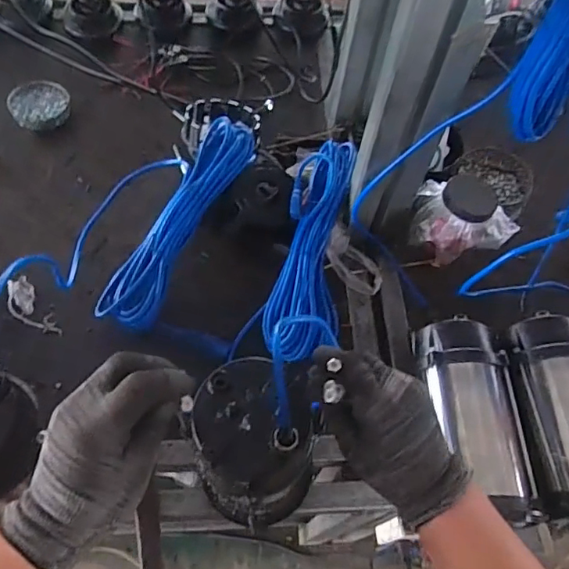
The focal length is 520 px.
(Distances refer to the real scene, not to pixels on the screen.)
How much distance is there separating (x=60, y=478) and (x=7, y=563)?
5.9cm

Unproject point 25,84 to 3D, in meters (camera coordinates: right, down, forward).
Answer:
(-0.499, -0.386, 0.997)

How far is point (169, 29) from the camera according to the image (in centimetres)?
111.3

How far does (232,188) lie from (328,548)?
3.259 ft

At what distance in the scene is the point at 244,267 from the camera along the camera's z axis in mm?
831

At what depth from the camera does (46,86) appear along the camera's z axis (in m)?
1.001

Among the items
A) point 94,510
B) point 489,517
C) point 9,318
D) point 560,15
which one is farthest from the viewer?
point 9,318

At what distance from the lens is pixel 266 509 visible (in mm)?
642

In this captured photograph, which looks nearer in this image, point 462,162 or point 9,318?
point 9,318

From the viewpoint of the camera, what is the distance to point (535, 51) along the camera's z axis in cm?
52.2

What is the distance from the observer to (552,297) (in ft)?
2.845

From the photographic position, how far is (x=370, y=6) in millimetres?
755

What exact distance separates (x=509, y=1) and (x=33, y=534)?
20.73 inches

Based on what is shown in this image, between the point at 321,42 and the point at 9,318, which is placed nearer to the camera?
the point at 9,318

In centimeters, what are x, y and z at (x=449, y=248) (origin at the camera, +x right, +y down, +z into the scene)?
(26.9, -5.9, 84.0)

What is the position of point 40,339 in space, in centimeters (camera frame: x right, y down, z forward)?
(-36.5, 8.2, 77.2)

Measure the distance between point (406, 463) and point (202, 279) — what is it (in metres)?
0.505

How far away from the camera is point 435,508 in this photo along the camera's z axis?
1.299ft

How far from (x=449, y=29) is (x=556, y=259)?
535 mm

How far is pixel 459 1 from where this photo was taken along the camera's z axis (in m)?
0.514

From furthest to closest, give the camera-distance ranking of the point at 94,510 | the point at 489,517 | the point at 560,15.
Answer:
the point at 560,15 > the point at 489,517 > the point at 94,510

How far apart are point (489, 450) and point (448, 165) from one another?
546 millimetres

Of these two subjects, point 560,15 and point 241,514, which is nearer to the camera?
point 560,15
